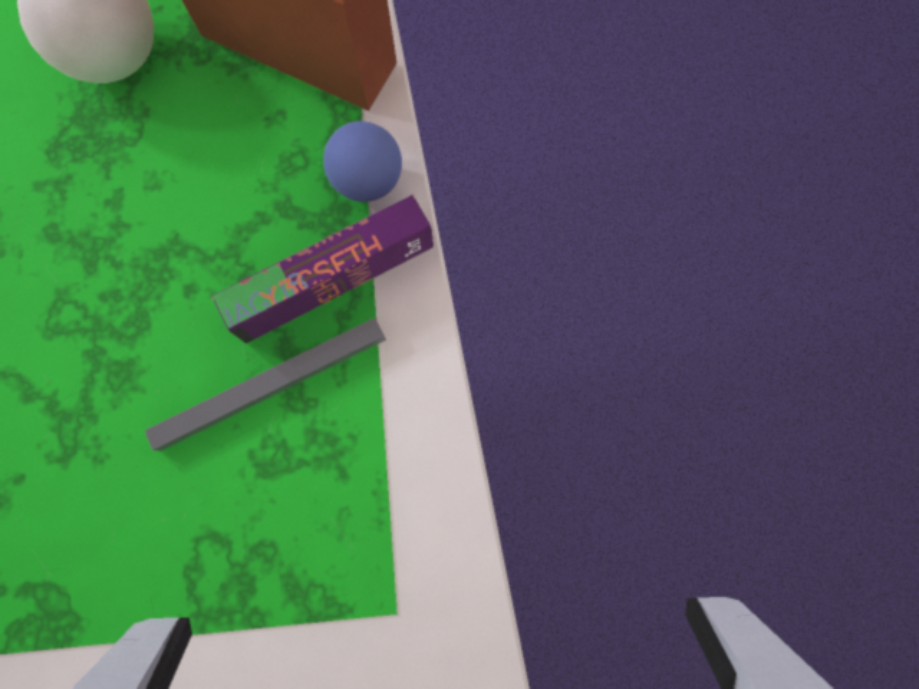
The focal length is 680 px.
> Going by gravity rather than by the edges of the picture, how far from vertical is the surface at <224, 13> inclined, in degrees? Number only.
0
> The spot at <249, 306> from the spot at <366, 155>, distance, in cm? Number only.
10
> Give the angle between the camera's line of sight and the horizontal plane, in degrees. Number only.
77
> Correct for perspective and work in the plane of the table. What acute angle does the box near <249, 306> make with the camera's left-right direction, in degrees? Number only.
29
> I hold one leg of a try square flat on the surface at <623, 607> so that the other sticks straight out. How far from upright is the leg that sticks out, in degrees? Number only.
0
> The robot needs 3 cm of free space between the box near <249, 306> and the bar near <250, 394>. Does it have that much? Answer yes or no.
no
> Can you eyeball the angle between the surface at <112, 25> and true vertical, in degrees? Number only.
28
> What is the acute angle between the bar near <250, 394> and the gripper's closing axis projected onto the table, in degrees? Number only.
25
